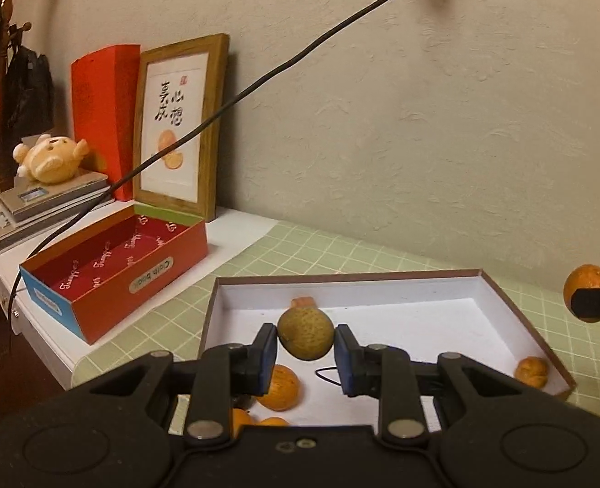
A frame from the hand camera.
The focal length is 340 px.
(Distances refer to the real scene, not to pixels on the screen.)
The distance from the spot at (337, 169) to the spot at (507, 395) is 20.2 inches.
Of the spot at (226, 383) and the spot at (185, 203), the one in front from the camera's view is the spot at (226, 383).
Between the spot at (538, 115) and the spot at (507, 395), the greater distance from the camera belongs to the spot at (538, 115).
Taking depth into account, the spot at (185, 203) and the spot at (226, 383) are 24.0 inches apart.
The real-world distance between the spot at (555, 467) and the spot at (178, 93) is approximately 27.8 inches.
